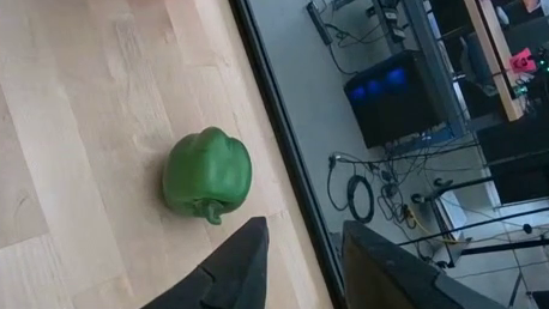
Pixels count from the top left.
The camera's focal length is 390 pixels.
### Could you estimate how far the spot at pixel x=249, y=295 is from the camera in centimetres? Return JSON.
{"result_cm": 7.1}

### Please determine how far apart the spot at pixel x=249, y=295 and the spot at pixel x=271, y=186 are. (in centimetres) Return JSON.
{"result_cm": 42.1}

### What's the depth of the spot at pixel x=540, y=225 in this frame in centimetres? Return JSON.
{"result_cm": 267.4}

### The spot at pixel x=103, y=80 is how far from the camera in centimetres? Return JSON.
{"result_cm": 36.2}

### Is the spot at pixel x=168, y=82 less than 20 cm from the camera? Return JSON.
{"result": false}

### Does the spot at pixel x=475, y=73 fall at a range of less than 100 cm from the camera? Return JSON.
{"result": false}

